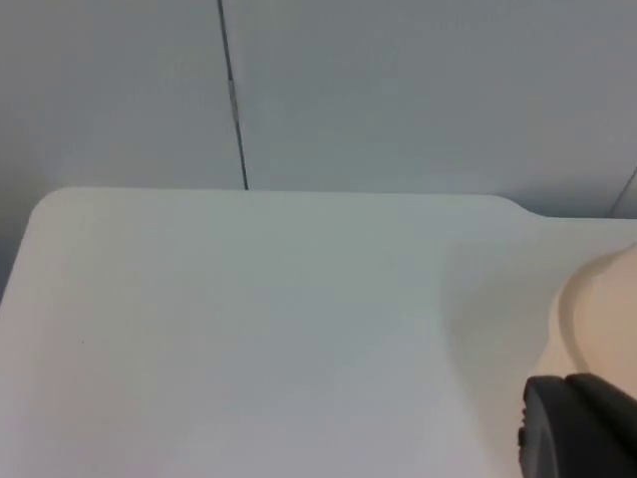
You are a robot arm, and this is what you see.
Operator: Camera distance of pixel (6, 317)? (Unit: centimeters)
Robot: 55.2 cm.
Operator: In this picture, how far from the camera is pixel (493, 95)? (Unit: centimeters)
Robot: 54.9 cm.
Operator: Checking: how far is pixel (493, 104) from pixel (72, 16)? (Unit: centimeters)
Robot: 35.8 cm.
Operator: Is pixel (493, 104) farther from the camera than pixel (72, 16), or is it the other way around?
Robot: Pixel (493, 104).
